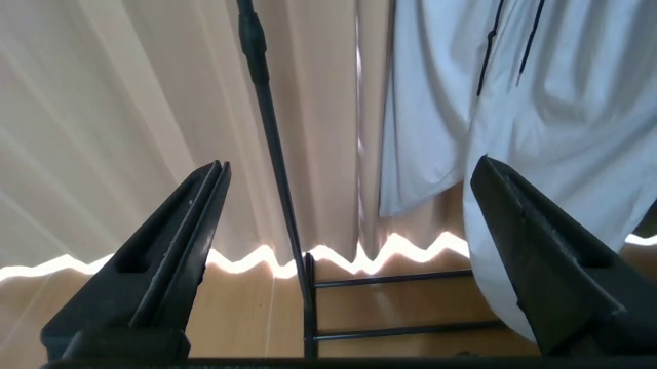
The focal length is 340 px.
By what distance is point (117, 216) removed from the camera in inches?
39.11

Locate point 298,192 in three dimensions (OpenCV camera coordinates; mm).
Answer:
(-69, 25, 955)

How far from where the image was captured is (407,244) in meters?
1.13

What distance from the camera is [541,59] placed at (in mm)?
439

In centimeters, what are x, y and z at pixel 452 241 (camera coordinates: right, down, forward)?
(43.6, 19.5, 112.2)

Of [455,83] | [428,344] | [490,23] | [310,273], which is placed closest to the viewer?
[490,23]

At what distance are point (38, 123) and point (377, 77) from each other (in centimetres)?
75.0

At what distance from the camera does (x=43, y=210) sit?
38.60 inches

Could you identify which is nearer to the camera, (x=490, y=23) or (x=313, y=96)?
(x=490, y=23)

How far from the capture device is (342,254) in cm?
114.4

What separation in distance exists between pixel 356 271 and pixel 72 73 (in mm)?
915

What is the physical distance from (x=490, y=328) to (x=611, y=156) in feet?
2.33

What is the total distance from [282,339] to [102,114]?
2.505ft

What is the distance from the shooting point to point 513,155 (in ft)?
1.79

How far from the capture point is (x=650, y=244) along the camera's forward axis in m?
1.07

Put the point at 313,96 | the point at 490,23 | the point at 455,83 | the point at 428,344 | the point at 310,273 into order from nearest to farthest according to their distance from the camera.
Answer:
the point at 490,23, the point at 455,83, the point at 313,96, the point at 428,344, the point at 310,273

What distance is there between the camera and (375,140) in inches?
30.19

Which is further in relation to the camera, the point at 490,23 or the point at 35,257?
the point at 35,257

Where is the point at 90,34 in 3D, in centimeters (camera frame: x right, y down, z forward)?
(-43.9, -28.3, 63.5)

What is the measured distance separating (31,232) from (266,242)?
738mm

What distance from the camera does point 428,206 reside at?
959 millimetres

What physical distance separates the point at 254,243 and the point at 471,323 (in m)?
0.72

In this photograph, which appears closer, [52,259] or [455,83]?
[455,83]
